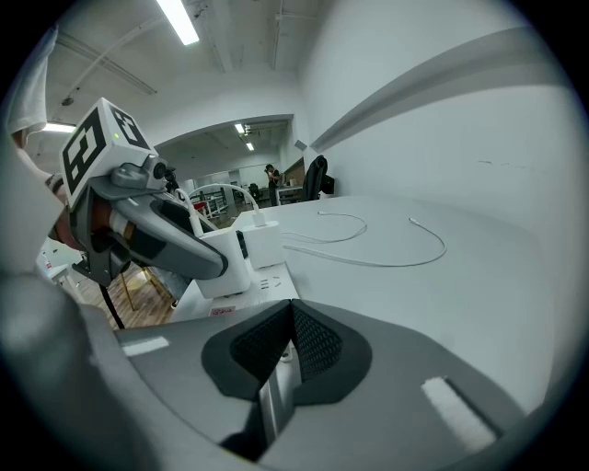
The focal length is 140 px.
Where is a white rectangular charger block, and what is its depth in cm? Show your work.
Location: (262, 241)
Opposite edges: (247, 248), (281, 241)
Span in pixels = sqrt((281 - 247)^2 + (248 - 241)^2) = 35 px
Actual span: about 4.6 cm
Depth = focal length * actual span / span in pixels = 140 * 4.6 / 35 = 18.4 cm
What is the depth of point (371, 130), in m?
1.03
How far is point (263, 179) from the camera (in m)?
5.40
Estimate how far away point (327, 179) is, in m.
1.87
